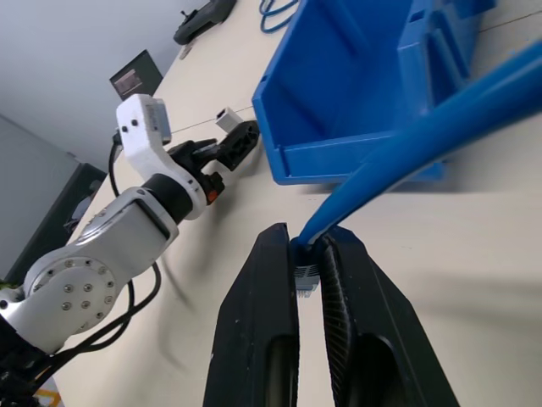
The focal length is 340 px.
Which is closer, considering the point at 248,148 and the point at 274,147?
the point at 274,147

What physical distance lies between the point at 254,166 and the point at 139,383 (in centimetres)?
22.5

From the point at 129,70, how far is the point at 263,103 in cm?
90.7

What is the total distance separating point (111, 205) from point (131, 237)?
0.033 metres

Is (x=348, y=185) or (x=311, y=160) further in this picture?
(x=311, y=160)

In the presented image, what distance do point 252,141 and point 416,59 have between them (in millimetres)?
192

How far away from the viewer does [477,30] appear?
0.227 meters

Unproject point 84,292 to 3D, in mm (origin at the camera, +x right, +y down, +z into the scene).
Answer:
(-130, 64, 236)

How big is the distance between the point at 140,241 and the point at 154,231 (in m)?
0.014

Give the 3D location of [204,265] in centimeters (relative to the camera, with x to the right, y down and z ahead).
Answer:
(-5.9, 5.9, 31.7)

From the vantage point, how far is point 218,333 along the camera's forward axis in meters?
0.063

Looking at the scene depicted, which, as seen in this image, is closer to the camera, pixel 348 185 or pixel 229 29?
pixel 348 185

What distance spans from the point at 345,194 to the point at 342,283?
0.019 m

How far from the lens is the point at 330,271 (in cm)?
7.5

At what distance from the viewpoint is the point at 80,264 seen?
23.5 centimetres

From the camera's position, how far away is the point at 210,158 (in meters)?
0.310

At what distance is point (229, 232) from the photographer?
1.031ft

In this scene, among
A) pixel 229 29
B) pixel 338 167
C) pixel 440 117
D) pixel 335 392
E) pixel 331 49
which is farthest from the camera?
pixel 229 29

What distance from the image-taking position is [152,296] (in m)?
0.337

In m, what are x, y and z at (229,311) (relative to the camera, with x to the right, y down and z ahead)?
(-0.007, 0.021, 0.066)

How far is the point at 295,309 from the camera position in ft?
0.209

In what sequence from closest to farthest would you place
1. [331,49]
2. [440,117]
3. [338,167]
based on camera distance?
1. [440,117]
2. [338,167]
3. [331,49]

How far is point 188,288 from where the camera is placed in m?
0.315
